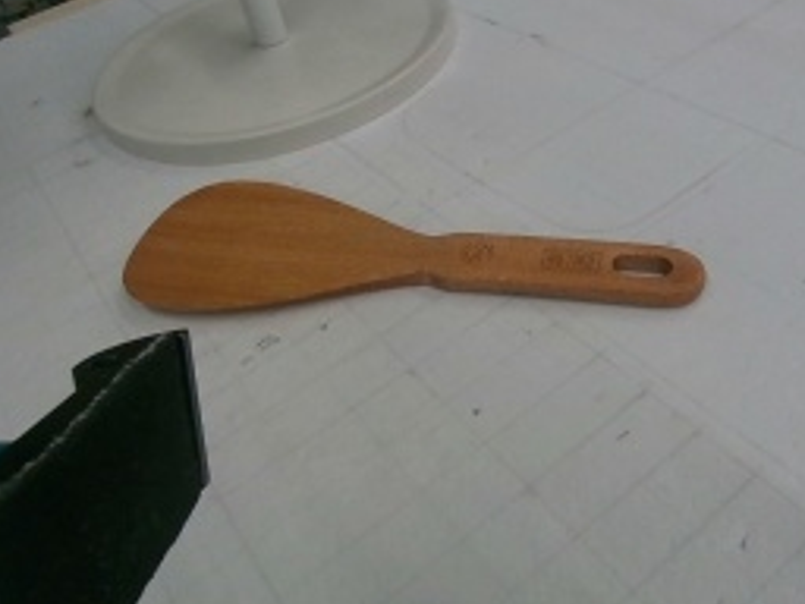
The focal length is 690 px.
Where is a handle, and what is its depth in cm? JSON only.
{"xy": [583, 272], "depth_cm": 23.3}
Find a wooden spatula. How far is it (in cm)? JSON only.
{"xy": [256, 243], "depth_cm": 27.3}
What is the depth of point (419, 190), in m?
0.29
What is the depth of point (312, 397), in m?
0.22
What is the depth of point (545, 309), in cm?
23.5
